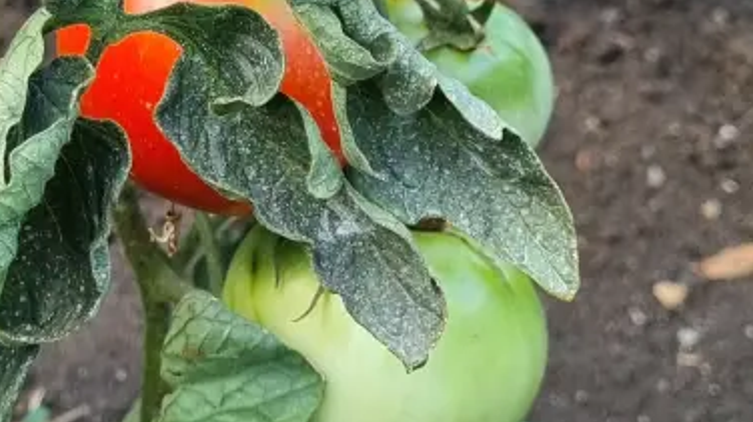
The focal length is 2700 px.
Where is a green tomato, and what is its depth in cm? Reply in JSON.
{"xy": [383, 385], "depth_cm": 57.3}
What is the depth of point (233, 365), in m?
0.574
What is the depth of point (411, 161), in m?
0.521
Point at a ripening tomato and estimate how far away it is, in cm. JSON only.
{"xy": [159, 55], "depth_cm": 54.1}
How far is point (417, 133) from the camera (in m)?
0.522
